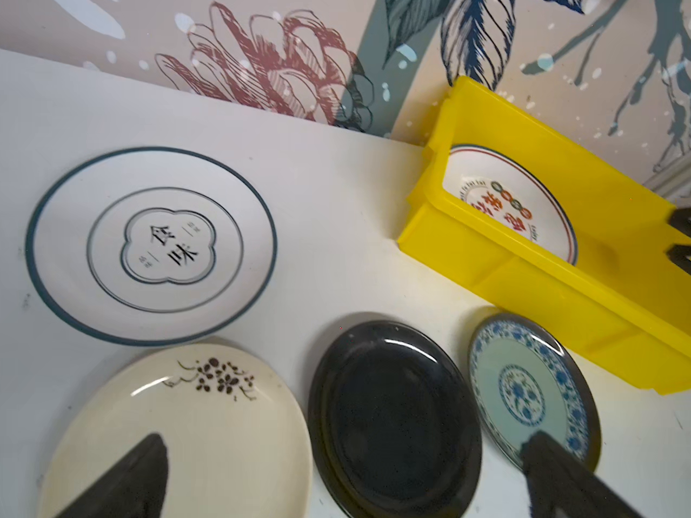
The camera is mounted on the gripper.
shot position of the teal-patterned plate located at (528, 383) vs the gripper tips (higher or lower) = higher
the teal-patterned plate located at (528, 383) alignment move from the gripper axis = right 189 millimeters, then down 197 millimeters
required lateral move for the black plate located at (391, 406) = right
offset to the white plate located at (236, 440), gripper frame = left 73 millimeters, then down 140 millimeters, then forward 108 millimeters
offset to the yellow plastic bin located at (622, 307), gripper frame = right 260 millimeters, then down 114 millimeters, then forward 211 millimeters
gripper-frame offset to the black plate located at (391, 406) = right 42 millimeters, then down 163 millimeters, then forward 153 millimeters
